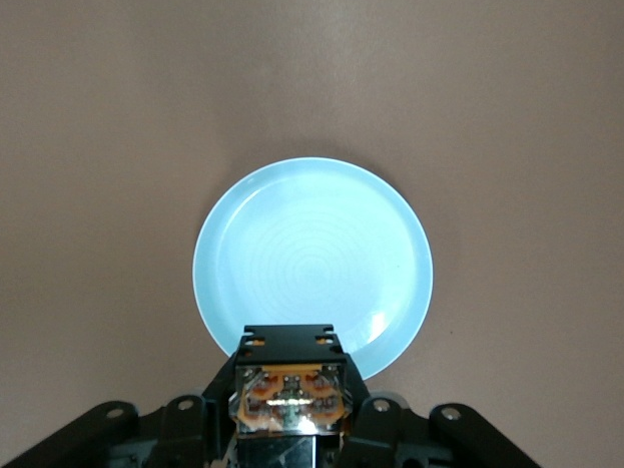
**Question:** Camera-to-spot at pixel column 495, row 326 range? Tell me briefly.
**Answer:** Depth: 321 mm.

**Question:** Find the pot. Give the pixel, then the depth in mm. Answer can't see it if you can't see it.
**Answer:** can't see it

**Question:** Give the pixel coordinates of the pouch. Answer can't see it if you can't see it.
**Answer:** can't see it

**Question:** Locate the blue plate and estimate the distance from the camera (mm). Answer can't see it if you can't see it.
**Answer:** column 313, row 252, 314 mm

